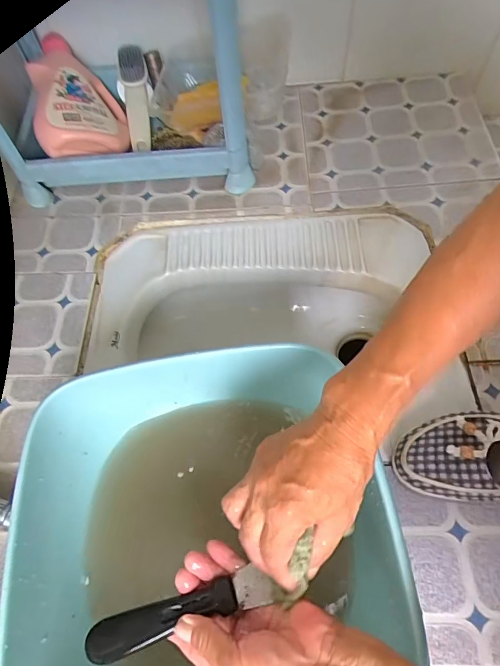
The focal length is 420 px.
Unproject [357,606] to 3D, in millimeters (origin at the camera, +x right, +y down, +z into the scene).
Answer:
(94, 240, 368)

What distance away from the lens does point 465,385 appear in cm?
50.0

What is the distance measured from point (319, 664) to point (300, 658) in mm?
12

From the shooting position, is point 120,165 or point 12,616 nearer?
point 12,616

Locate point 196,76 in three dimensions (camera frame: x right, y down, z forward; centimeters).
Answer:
(-9.4, -45.6, 74.7)

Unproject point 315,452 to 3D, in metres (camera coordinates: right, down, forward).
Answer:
(0.046, 0.084, 0.295)

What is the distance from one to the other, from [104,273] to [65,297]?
6.9cm

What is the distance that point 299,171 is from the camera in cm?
69.9

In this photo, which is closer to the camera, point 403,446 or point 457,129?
point 403,446

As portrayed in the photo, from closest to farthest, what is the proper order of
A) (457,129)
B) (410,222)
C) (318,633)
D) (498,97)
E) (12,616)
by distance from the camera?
1. (318,633)
2. (12,616)
3. (410,222)
4. (457,129)
5. (498,97)

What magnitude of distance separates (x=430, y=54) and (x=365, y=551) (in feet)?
2.73

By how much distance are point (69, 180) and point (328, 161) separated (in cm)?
42.3

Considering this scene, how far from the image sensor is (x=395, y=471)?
1.509 feet

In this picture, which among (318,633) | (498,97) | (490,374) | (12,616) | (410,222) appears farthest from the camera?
(498,97)

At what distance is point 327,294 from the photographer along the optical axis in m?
0.67

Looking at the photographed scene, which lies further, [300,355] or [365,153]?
[365,153]

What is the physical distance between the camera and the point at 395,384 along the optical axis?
0.952ft

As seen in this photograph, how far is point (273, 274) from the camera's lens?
631 mm

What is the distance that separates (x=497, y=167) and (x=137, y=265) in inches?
22.99

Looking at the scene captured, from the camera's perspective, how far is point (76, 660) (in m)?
0.36

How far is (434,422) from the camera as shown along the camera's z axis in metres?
0.47

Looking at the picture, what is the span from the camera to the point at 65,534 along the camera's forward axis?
0.42m

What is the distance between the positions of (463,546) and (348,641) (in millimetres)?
216
